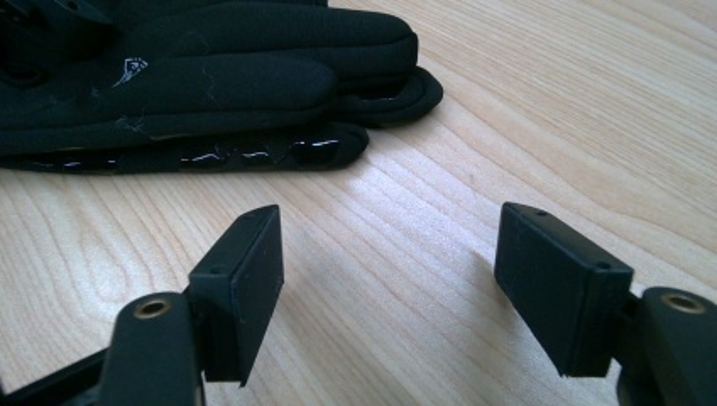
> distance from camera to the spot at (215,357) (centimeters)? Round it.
7 cm
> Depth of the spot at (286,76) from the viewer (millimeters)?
118 mm
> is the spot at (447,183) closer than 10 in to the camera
Yes
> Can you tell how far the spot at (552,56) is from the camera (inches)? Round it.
6 in
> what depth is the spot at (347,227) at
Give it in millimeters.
119 mm
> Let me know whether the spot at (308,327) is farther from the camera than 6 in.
No
